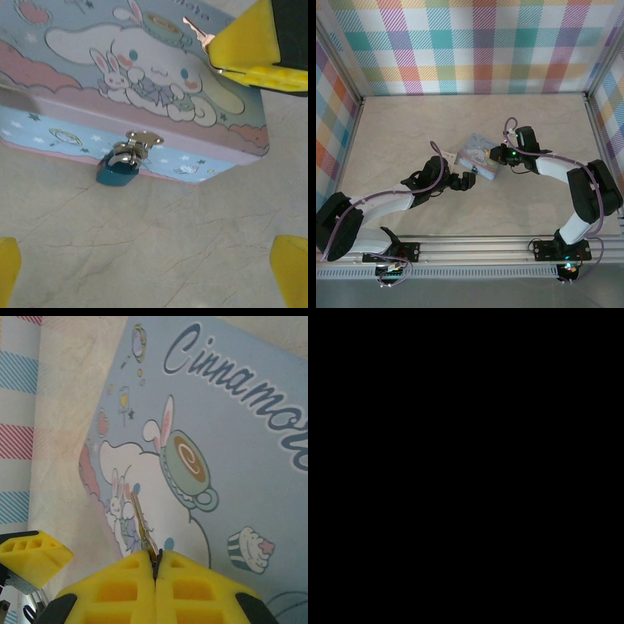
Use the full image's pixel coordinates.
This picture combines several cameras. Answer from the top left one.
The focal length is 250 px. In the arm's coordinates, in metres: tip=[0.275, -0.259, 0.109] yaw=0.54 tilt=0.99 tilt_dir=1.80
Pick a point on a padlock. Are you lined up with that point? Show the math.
Padlock: pixel (119, 170)
Going straight down, the gripper lands at: (88, 264)
Error right in the image ≈ 0.008 m
Error up in the image ≈ 0.057 m
Image right, in the arm's axes = (cos(yaw), sin(yaw)) = (cos(0.54), sin(0.54)) = (0.858, 0.514)
Image up, in the arm's axes = (-sin(yaw), cos(yaw)) = (-0.514, 0.858)
Move = error right × image right + error up × image up = 0.008 × (0.858, 0.514) + 0.057 × (-0.514, 0.858) = (-0.022, 0.053) m
Goal = tip + move = (0.275, -0.259) + (-0.022, 0.053) = (0.253, -0.206) m
Length of the move = √((-0.022)² + 0.053²) = 0.057 m
Lined up (within 0.02 m)? 0.057 ≥ 0.02, so no
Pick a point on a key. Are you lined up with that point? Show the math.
Key: pixel (198, 32)
Going straight down, the gripper lands at: (88, 264)
Error right in the image ≈ 0.047 m
Error up in the image ≈ 0.150 m
Image right, in the arm's axes = (cos(yaw), sin(yaw)) = (cos(0.54), sin(0.54)) = (0.858, 0.514)
Image up, in the arm's axes = (-sin(yaw), cos(yaw)) = (-0.514, 0.858)
Move = error right × image right + error up × image up = 0.047 × (0.858, 0.514) + 0.150 × (-0.514, 0.858) = (-0.037, 0.153) m
Goal = tip + move = (0.275, -0.259) + (-0.037, 0.153) = (0.238, -0.106) m
Length of the move = √((-0.037)² + 0.153²) = 0.157 m
Lined up (within 0.02 m)? 0.157 ≥ 0.02, so no
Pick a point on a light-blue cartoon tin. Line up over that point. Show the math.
Light-blue cartoon tin: pixel (153, 64)
Going straight down, the gripper lands at: (88, 264)
Error right in the image ≈ 0.011 m
Error up in the image ≈ 0.106 m
Image right, in the arm's axes = (cos(yaw), sin(yaw)) = (cos(0.54), sin(0.54)) = (0.858, 0.514)
Image up, in the arm's axes = (-sin(yaw), cos(yaw)) = (-0.514, 0.858)
Move = error right × image right + error up × image up = 0.011 × (0.858, 0.514) + 0.106 × (-0.514, 0.858) = (-0.045, 0.097) m
Goal = tip + move = (0.275, -0.259) + (-0.045, 0.097) = (0.230, -0.162) m
Length of the move = √((-0.045)² + 0.097²) = 0.107 m
Already lined up (within 0.02 m)? 0.107 ≥ 0.02, so no
